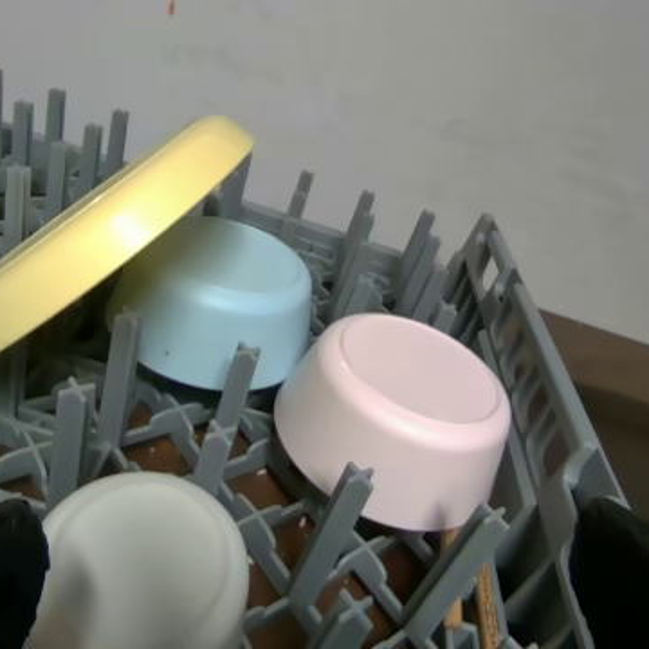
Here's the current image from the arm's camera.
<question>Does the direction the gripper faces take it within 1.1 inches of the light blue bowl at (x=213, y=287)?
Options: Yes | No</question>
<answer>No</answer>
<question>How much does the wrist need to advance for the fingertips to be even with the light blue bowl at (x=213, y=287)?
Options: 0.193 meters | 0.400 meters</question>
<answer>0.193 meters</answer>
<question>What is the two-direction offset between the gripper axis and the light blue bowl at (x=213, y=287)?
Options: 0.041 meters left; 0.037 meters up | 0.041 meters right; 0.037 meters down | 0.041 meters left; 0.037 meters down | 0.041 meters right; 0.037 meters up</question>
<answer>0.041 meters left; 0.037 meters down</answer>
